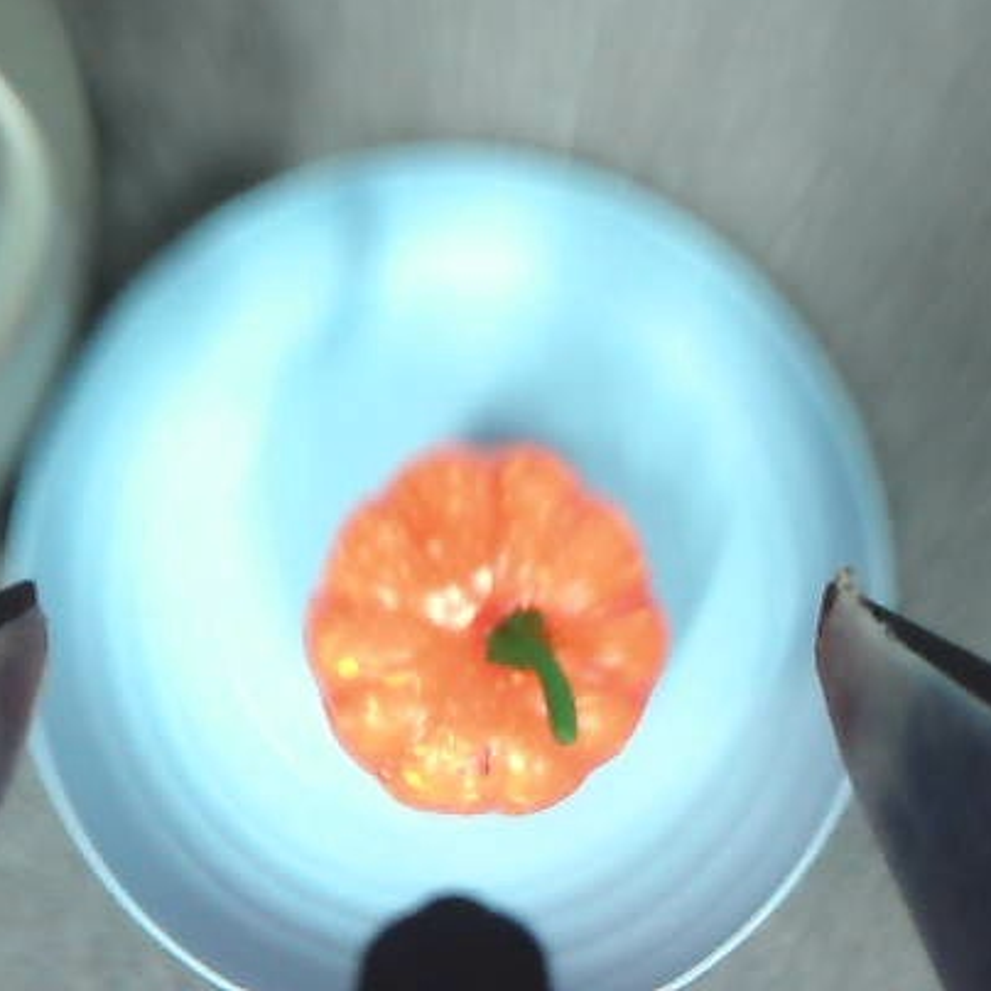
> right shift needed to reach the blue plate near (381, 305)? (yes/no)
no
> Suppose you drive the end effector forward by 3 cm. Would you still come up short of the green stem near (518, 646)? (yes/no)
yes
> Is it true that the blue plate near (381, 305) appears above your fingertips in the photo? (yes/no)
Yes.
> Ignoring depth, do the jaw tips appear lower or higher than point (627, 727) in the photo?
The jaw tips are higher in the photo.
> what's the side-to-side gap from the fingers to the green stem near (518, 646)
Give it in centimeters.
1.6 cm right.
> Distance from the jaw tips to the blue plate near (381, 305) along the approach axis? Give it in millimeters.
I'd say 163 mm.
